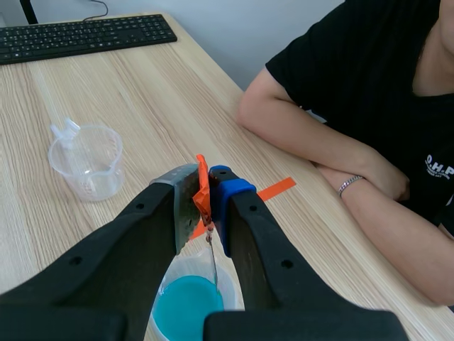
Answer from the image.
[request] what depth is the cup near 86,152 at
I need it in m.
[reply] 0.427 metres
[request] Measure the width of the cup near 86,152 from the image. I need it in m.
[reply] 0.090 metres
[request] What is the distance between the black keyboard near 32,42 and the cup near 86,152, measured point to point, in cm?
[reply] 37.7 centimetres
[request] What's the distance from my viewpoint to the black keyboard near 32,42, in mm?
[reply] 605 millimetres
